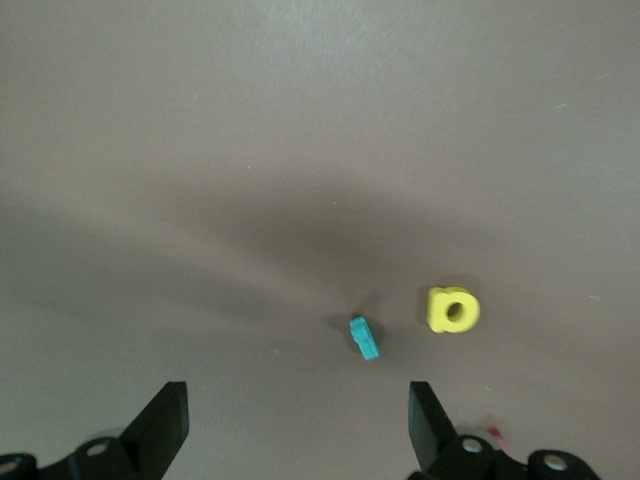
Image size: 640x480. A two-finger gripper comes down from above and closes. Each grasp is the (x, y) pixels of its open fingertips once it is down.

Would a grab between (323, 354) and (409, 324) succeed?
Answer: Yes

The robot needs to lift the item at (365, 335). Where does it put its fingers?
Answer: [[337, 344], [390, 326]]

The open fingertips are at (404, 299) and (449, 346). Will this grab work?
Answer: No

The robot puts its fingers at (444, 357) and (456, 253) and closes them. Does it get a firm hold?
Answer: Yes

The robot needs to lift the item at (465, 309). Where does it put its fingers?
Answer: [[407, 308], [493, 306]]

